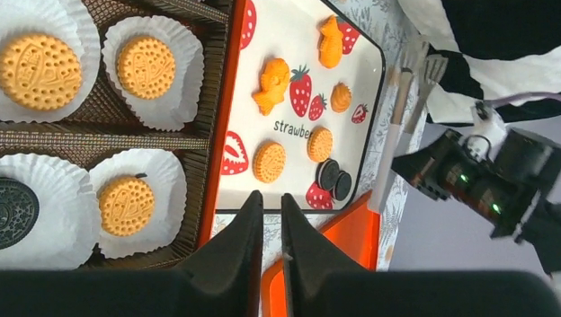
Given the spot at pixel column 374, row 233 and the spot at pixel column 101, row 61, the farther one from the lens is the spot at pixel column 374, row 233.
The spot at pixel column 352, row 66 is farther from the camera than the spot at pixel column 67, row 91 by 31.5cm.
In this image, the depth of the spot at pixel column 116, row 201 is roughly 30.5cm.
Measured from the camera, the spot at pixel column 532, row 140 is 44.6cm away.
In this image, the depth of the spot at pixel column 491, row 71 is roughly 62.0cm.
